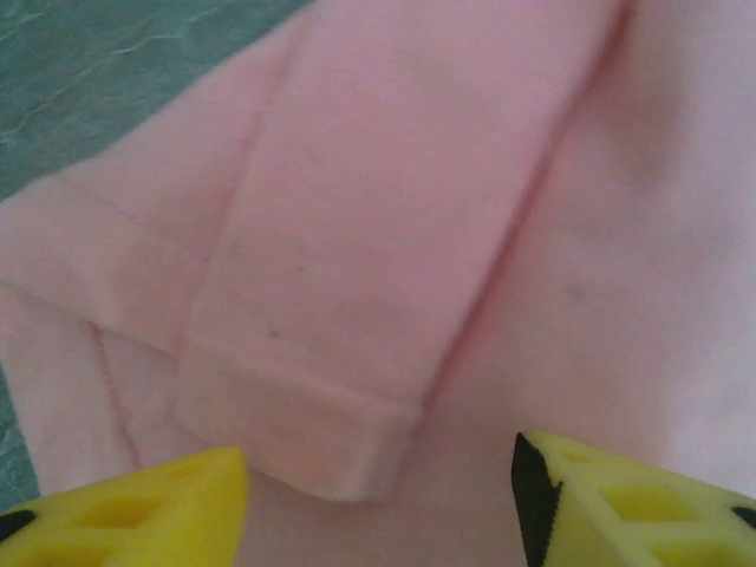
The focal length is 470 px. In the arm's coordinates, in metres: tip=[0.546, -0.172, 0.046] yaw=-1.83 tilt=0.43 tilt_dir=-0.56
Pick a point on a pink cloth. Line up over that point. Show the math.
Pink cloth: pixel (450, 223)
Where the gripper would land: (368, 424)
Offset right in the picture ≈ 0.020 m
Offset up in the picture ≈ 0.048 m
Picture right, in the arm's axes = (cos(yaw), sin(yaw)) = (cos(-1.83), sin(-1.83)) = (-0.256, -0.967)
Picture up, in the arm's axes = (-sin(yaw), cos(yaw)) = (0.967, -0.256)
Move = offset right × picture right + offset up × picture up = 0.020 × (-0.256, -0.967) + 0.048 × (0.967, -0.256) = (0.041, -0.032) m
Target = tip + move = (0.546, -0.172) + (0.041, -0.032) = (0.587, -0.204) m
Distance to move = √(0.041² + (-0.032)²) = 0.052 m
Lined up to begin with (within 0.02 m)? 0.052 ≥ 0.02, so no
